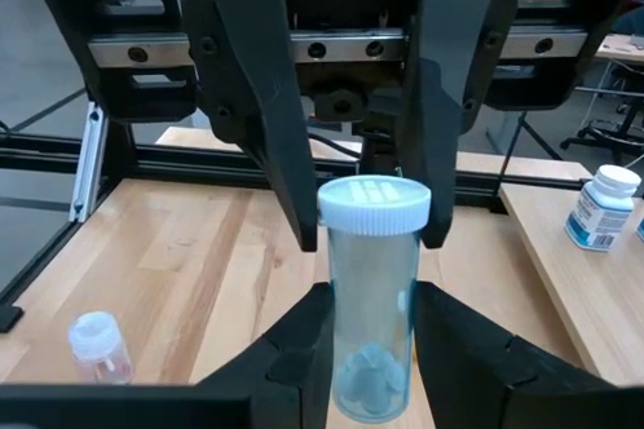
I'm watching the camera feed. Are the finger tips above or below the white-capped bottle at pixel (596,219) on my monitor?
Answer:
Below.
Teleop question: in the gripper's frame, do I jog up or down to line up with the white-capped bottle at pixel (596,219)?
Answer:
Down.
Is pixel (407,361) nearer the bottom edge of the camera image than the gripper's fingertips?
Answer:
Yes.
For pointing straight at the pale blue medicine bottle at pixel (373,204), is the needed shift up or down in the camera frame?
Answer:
Up.
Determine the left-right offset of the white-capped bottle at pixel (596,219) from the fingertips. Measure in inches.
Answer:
10.5 inches right.
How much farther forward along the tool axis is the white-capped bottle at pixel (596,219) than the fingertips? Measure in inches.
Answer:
About 12.3 inches.
